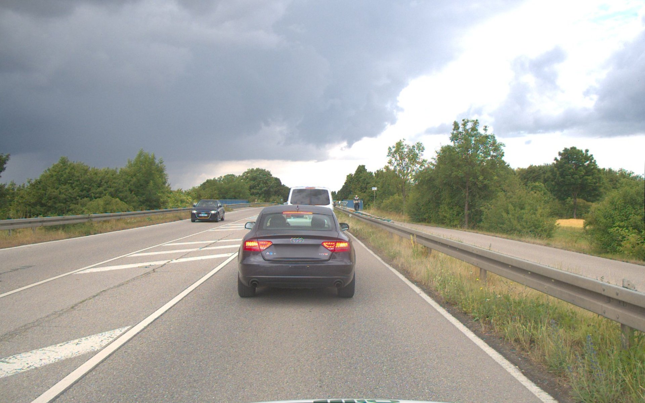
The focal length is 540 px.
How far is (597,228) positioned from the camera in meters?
17.4

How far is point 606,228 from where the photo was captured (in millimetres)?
17383

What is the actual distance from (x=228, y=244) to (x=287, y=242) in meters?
11.1

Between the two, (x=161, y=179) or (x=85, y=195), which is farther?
(x=161, y=179)

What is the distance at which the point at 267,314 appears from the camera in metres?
7.46

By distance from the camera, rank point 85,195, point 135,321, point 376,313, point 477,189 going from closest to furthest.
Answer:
point 135,321
point 376,313
point 477,189
point 85,195

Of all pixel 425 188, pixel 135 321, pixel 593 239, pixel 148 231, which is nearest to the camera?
pixel 135 321

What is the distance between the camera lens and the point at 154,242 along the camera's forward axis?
18823mm

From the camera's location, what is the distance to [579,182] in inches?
2766

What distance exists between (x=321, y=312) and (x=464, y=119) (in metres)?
25.4

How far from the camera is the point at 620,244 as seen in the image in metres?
16.4

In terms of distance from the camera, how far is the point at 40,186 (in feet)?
134

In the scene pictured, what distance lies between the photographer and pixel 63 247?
1669 cm

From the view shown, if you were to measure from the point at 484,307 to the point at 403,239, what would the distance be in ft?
31.9

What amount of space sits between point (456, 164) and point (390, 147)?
15146 mm

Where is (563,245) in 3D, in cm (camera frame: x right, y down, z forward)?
(796, 154, 1833)

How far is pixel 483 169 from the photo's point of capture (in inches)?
1250

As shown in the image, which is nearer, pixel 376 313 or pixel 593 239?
pixel 376 313

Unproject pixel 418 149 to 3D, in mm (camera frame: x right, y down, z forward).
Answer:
(7547, -3861, 45146)

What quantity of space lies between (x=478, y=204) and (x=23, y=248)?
75.6 ft

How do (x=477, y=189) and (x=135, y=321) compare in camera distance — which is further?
(x=477, y=189)

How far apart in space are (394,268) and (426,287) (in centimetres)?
278

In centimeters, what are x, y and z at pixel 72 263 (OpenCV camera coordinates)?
(-592, 145, 1259)
